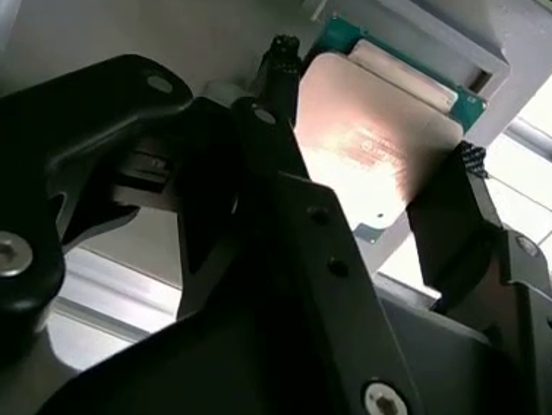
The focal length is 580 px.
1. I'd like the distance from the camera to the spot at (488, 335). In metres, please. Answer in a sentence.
The camera sees the spot at (488, 335) at a depth of 0.096 meters.
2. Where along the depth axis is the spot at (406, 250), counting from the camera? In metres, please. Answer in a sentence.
Measured from the camera, the spot at (406, 250) is 0.215 meters away.
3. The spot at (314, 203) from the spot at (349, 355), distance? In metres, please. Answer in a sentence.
The 3D distance between the spot at (314, 203) and the spot at (349, 355) comes to 0.028 meters.
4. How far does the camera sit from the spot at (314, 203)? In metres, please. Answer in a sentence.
The spot at (314, 203) lies at roughly 0.089 meters from the camera.
